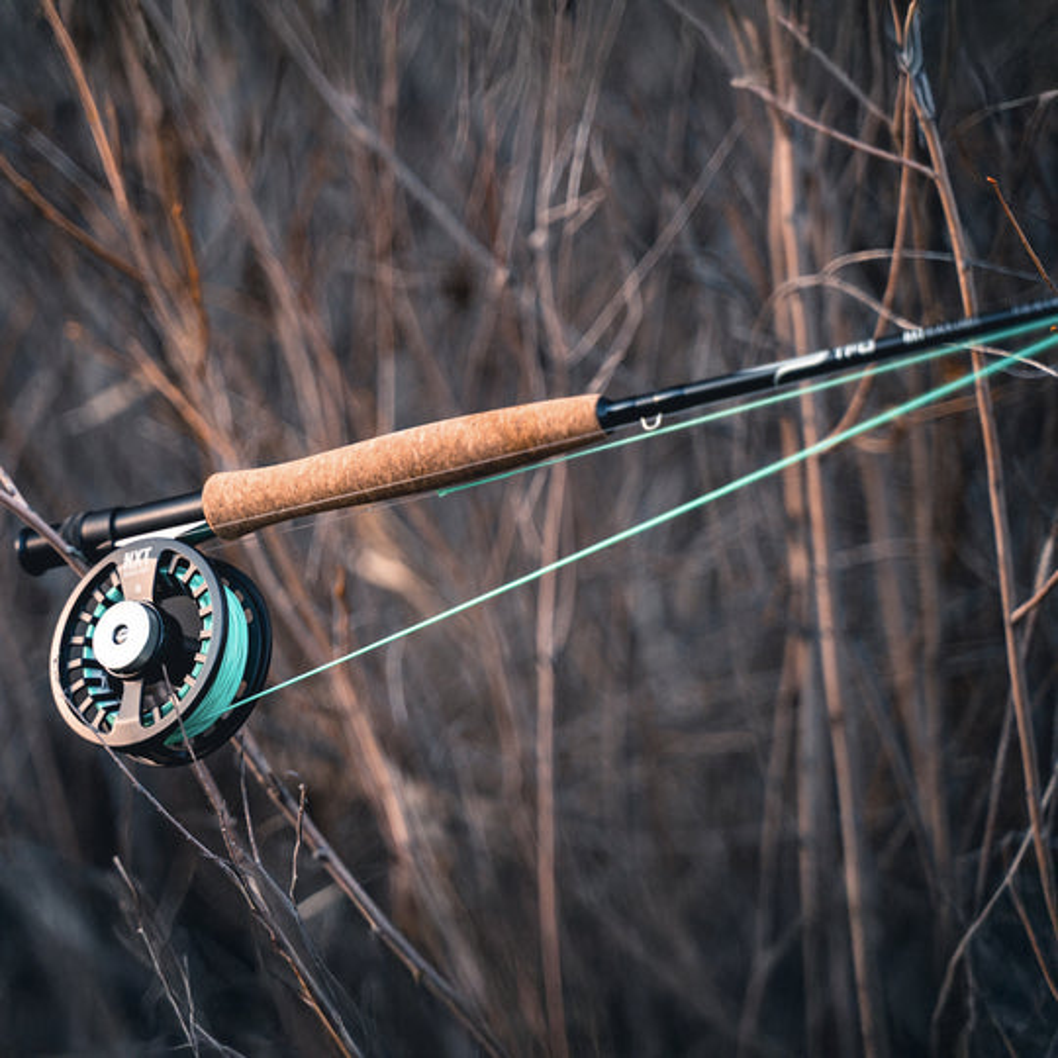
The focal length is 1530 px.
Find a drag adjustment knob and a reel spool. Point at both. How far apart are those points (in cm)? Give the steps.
Drag adjustment knob: pixel (128, 637), depth ≈ 63.2 cm
Reel spool: pixel (159, 653), depth ≈ 63.1 cm
Gap across the image ≈ 1.5 cm
Depth gap = 63.2 − 63.1 = 0.1 cm
Total distance = √(gap across the image² + depth gap²) = √(1.5² + 0.1²) = 1.5 cm
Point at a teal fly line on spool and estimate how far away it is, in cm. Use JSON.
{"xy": [222, 674], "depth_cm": 62.5}
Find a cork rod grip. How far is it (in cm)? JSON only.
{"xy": [398, 465], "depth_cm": 64.5}
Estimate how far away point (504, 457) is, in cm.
63.1
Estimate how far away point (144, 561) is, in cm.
65.1
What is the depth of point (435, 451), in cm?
64.1
